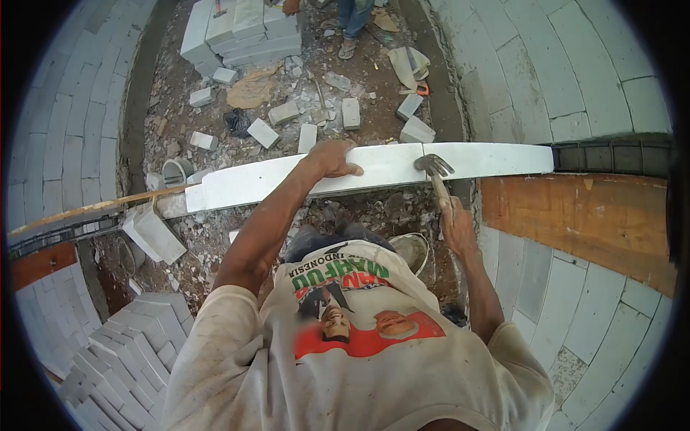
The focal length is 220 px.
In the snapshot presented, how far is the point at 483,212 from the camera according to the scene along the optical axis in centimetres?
112.2

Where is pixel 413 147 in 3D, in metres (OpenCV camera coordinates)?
(0.171, -0.168, 0.524)

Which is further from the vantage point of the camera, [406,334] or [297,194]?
[297,194]

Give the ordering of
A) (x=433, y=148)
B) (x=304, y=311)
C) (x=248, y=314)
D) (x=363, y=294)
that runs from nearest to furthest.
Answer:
(x=248, y=314)
(x=304, y=311)
(x=363, y=294)
(x=433, y=148)

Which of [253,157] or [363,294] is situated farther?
[253,157]

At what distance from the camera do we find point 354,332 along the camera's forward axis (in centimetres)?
24.2

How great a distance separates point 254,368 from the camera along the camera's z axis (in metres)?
0.15

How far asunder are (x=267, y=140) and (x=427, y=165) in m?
1.12

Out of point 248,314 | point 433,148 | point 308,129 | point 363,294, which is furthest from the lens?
point 308,129

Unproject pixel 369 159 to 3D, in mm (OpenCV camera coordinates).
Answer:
(56, -131, 521)

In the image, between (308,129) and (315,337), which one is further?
(308,129)

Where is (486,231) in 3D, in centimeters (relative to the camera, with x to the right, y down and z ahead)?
(81.9, 10.1, 111.0)

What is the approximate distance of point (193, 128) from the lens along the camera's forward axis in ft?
4.19

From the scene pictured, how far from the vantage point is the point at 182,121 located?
1.27 meters

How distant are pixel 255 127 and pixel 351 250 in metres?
1.17

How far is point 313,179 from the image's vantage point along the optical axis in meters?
0.40

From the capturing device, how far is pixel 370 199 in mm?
1382

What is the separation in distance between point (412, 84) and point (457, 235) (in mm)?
1302

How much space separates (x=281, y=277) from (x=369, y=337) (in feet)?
0.81

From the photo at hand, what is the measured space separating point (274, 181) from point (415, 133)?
3.412 feet

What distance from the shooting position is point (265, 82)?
1275 mm

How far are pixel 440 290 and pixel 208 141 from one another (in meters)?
1.87

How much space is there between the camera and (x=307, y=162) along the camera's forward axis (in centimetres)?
41.5
